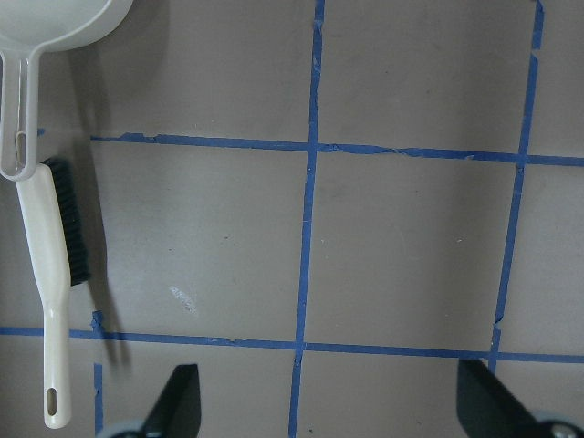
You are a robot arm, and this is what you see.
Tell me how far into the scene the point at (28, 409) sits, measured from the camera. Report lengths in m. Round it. Close to 0.53 meters.
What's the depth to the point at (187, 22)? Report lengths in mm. Roughly 457 millimeters from the viewpoint.
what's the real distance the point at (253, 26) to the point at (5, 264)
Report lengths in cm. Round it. Best guess: 40 centimeters.
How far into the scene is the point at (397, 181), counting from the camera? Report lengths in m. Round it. Roughly 0.48 meters from the viewpoint.
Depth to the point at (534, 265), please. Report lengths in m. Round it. 0.50 meters, roughly.
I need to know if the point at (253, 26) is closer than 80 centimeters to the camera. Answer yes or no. Yes
